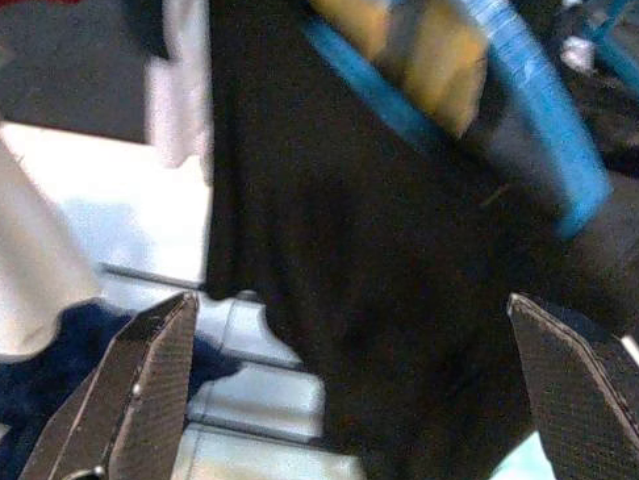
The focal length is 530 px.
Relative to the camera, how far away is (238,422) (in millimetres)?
878

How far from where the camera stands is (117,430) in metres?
0.070

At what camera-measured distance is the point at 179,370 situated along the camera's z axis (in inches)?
3.80

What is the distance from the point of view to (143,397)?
7.7 cm

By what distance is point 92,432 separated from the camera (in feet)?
0.233

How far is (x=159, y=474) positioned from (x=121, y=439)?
0.063ft

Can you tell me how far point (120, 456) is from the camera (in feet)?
0.226

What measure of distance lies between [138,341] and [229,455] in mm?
842

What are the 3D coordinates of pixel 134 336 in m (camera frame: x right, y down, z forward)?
(-0.031, 0.016, 0.089)

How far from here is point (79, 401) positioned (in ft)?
0.256

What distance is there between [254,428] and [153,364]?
2.782 ft

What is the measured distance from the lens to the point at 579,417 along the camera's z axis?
86mm

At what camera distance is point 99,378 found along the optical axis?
0.081m

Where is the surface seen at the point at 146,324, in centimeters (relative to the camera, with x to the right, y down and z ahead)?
(-3.0, 1.5, 9.2)

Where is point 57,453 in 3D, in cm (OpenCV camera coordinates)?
(-3.5, 2.9, 7.0)
